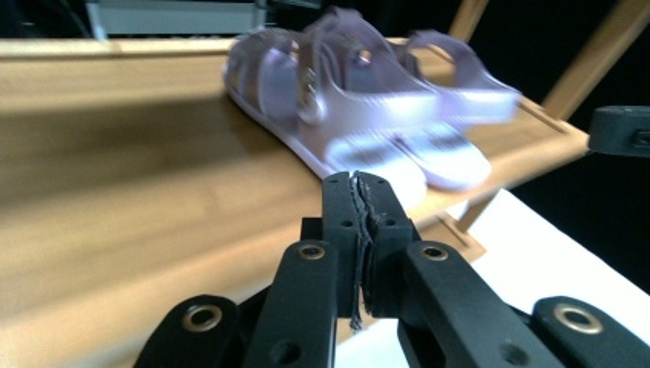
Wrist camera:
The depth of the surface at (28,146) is 16.3 centimetres.
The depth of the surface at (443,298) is 5.8 centimetres.
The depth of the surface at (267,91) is 20.7 centimetres.
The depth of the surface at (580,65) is 29.1 centimetres.
